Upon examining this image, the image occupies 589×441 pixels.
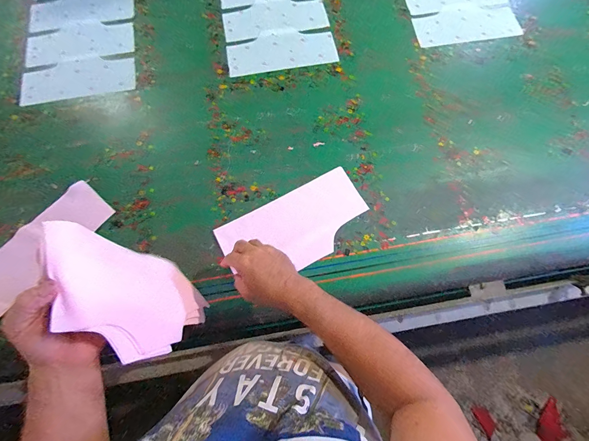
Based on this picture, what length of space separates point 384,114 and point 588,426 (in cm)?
163.5

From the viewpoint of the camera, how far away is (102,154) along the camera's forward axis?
27.26 inches

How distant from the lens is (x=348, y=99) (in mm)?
733

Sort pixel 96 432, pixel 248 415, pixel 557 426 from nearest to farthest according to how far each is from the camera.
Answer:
pixel 248 415
pixel 96 432
pixel 557 426

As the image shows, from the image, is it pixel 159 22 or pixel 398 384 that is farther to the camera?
pixel 159 22

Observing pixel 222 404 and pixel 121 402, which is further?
pixel 121 402

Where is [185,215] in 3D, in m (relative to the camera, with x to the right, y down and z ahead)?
(-0.242, -0.010, 0.652)

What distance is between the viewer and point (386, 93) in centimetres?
73.9

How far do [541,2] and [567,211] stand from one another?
632 millimetres

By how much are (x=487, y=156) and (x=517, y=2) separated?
0.52 metres

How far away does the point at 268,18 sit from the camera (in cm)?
81.0

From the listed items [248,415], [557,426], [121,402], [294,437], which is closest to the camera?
[294,437]

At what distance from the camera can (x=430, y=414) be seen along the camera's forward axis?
1.042ft

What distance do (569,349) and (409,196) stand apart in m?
1.71

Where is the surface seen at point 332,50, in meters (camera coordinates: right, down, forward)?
(0.100, -0.453, 0.782)

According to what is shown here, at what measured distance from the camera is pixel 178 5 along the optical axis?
803 mm

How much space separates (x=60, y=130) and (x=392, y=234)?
82.0 cm

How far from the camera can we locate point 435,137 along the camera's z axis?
703 millimetres

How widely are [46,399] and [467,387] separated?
163.2 centimetres

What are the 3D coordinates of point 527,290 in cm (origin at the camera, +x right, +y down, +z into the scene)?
(48.8, 14.7, 61.6)

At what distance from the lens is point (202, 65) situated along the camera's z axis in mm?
760

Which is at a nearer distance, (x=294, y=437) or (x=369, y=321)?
(x=294, y=437)

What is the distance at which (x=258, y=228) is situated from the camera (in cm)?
64.6
